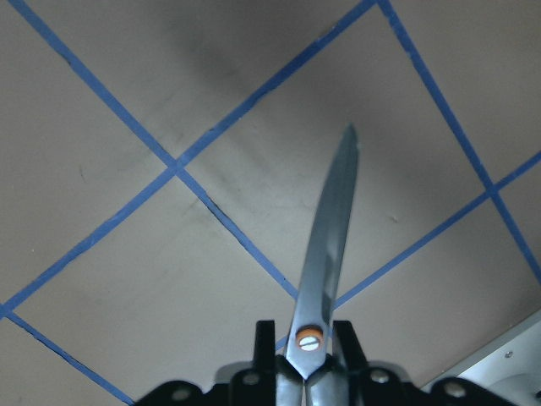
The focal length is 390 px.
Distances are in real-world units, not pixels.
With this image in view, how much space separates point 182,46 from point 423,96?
233 mm

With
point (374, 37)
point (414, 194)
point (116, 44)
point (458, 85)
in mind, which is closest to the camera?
point (116, 44)

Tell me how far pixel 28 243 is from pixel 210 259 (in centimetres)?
17.9

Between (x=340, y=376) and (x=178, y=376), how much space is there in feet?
1.278

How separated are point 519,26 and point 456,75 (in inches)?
2.85

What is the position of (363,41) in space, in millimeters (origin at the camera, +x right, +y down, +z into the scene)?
(81, -148, 358)

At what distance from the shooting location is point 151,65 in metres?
0.343

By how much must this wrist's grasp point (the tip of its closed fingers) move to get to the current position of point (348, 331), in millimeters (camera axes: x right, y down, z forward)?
(16, -10, -15)

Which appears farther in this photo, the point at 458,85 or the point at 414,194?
the point at 414,194

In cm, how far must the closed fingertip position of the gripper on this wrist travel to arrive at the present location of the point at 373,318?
34.1

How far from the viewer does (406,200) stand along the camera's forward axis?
42.1 cm

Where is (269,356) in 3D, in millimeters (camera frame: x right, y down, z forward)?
(-2, 50, 128)

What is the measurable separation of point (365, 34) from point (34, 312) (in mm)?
437

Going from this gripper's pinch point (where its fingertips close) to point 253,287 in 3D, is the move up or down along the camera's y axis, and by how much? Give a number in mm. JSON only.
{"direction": "down", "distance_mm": 36}

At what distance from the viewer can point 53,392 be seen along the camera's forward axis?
0.454 m

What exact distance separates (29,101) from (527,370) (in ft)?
2.163

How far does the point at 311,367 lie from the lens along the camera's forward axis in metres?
0.148

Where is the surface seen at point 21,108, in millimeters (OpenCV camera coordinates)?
(-223, -83, 343)

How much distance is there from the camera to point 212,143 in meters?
0.374

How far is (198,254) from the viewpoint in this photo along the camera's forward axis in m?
0.414

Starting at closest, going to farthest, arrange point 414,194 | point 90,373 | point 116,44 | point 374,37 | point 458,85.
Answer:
point 116,44
point 374,37
point 458,85
point 414,194
point 90,373

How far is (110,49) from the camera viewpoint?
33.5 cm

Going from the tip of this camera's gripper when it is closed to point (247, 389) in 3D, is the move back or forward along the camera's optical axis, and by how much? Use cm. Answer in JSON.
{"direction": "back", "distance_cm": 5.3}

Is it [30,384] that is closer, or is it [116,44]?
[116,44]

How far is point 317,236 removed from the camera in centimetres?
13.0

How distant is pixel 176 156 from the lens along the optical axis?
37.4 cm

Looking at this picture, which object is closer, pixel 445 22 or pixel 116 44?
pixel 116 44
